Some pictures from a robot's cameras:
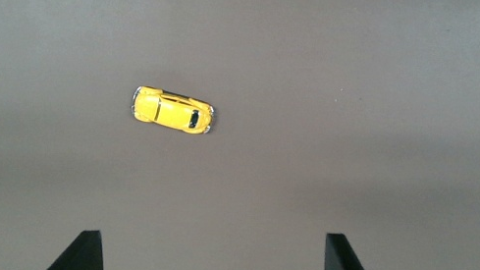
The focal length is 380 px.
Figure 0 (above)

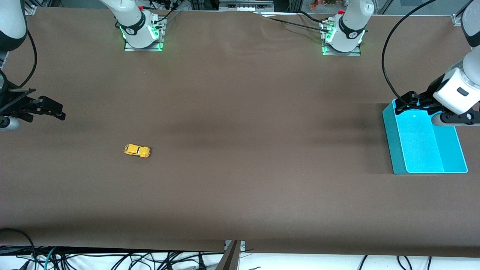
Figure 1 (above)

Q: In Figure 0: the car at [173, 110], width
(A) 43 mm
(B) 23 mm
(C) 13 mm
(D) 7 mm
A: A
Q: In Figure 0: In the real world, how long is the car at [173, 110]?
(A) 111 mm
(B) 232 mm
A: A
